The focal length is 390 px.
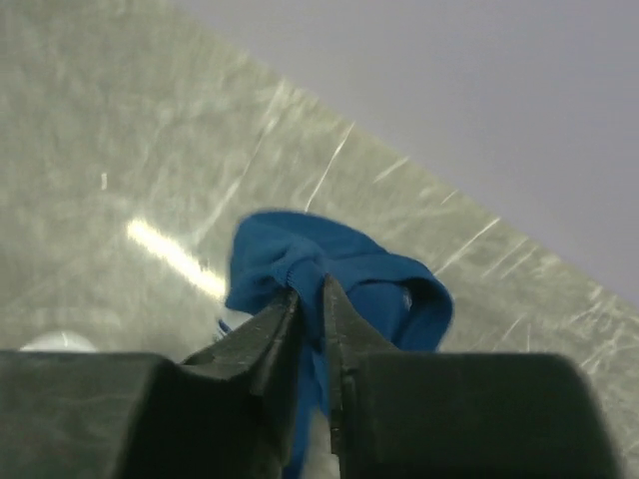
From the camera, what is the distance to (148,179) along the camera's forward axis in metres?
0.512

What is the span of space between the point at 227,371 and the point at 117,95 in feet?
1.967

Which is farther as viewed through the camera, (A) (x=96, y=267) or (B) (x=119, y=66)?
(B) (x=119, y=66)

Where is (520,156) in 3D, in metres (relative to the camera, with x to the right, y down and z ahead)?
(0.219, -0.092, 0.442)

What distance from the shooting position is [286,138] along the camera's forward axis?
0.549 metres

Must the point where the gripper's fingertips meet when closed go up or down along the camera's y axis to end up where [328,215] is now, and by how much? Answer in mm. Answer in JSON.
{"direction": "up", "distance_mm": 48}

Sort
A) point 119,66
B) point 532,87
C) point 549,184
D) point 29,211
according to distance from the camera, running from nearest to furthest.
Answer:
point 532,87 < point 549,184 < point 29,211 < point 119,66

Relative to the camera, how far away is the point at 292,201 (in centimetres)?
52.0

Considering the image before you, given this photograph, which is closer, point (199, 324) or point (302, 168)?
point (199, 324)

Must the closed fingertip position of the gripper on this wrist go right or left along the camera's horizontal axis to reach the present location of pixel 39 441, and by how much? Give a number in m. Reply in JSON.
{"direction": "left", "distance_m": 0.017}

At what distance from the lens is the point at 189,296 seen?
469mm

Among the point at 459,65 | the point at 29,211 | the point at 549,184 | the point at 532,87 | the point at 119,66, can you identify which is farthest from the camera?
the point at 119,66

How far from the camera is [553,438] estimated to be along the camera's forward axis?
0.029m

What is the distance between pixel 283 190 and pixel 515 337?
35.2cm

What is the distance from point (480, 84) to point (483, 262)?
226 mm

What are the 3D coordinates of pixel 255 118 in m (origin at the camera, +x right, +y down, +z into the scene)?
(-0.102, -0.169, 0.554)

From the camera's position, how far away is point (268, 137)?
54.7 centimetres

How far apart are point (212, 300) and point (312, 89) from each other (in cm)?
32.6

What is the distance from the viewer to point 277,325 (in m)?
0.101

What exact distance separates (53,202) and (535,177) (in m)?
0.589

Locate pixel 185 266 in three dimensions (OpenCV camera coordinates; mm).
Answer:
(-174, 36, 481)

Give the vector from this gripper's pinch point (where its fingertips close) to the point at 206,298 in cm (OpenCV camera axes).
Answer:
(-14.0, 5.5, 32.2)

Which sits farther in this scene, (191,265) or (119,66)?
(119,66)

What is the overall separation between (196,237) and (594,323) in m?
0.524

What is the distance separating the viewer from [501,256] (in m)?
0.521

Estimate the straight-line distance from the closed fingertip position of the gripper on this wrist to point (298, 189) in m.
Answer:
0.388

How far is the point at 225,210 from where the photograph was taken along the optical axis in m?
0.508
